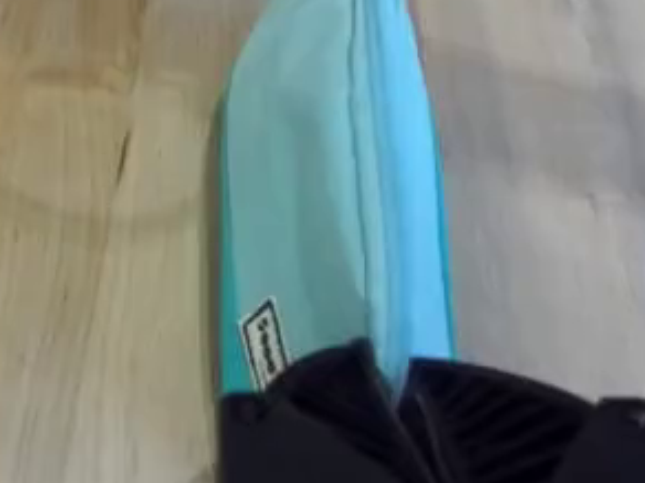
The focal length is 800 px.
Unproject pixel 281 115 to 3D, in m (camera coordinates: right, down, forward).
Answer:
(-0.013, -0.038, 0.250)

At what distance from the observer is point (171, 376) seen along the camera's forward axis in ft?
0.907

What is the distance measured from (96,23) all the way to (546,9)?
0.237 meters

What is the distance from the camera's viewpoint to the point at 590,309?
345mm

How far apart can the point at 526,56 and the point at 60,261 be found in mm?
259

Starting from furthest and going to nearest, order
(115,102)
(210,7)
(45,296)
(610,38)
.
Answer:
(610,38)
(210,7)
(115,102)
(45,296)

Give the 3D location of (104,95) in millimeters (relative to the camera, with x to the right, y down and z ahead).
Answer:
(-93, -63, 340)

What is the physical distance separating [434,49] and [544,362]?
0.553 ft

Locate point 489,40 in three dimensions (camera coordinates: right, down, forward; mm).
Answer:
(81, -99, 426)

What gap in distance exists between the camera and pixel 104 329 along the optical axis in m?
0.279

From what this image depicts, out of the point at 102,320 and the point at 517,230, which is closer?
the point at 102,320

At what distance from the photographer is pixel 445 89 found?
39.7cm

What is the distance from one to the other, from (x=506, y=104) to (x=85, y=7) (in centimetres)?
20.3

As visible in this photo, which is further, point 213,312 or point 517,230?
point 517,230

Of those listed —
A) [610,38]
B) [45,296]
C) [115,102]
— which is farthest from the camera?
[610,38]

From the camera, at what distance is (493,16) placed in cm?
43.8

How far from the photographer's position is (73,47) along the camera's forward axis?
35.1 centimetres

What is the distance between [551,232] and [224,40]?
169 millimetres

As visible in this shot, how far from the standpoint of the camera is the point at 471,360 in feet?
1.036

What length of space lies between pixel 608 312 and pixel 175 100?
0.201 m

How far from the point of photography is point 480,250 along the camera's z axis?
0.348 m

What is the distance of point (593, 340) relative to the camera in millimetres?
337
